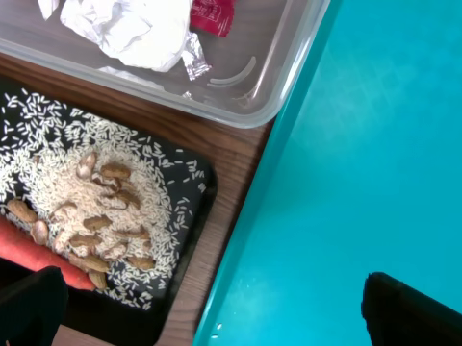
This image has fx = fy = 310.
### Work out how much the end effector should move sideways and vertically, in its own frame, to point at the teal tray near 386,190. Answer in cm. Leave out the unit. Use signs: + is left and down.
(-14.2, 5.4)

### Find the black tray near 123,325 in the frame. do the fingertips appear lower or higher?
higher

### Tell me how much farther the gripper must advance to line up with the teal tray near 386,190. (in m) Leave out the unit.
0.156

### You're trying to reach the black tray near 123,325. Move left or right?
left

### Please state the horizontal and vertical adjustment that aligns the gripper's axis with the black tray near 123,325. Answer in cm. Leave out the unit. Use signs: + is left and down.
(8.7, 18.6)

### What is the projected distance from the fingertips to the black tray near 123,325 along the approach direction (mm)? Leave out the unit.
130

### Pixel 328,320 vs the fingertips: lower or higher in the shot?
lower

